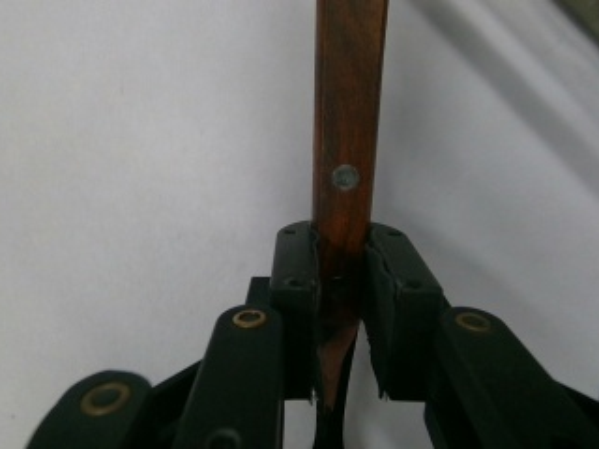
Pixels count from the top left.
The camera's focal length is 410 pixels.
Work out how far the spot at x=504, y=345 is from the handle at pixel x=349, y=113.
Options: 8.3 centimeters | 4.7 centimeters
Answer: 4.7 centimeters
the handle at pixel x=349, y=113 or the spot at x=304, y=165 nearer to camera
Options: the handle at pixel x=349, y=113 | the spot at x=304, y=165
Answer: the handle at pixel x=349, y=113
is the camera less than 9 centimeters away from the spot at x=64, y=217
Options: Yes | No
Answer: No
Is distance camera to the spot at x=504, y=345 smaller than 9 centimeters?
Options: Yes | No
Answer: Yes
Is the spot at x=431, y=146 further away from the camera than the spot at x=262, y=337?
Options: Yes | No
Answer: Yes
